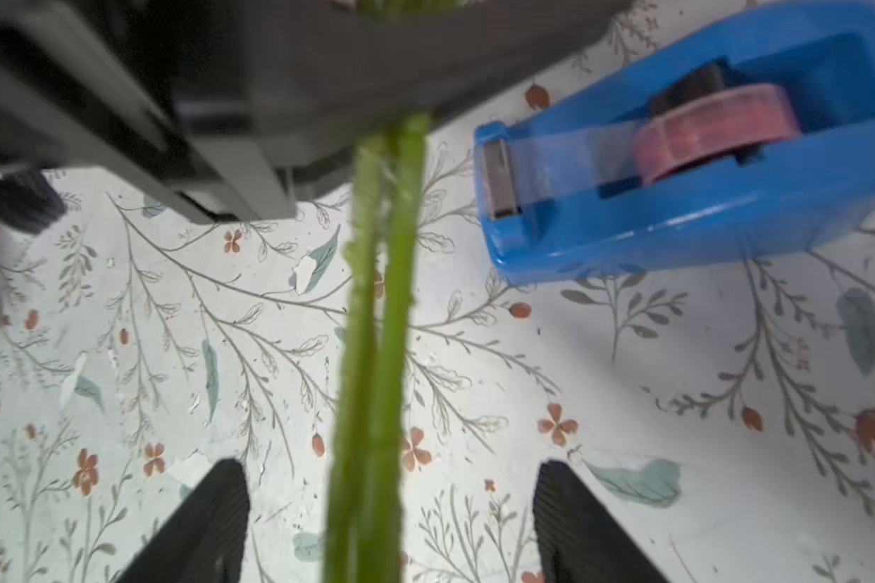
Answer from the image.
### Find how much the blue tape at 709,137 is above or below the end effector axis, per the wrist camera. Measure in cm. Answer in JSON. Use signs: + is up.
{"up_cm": 5.1}

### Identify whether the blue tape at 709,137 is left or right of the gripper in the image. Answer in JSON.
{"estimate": "right"}

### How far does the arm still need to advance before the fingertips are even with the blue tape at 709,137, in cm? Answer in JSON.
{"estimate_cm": 5.7}

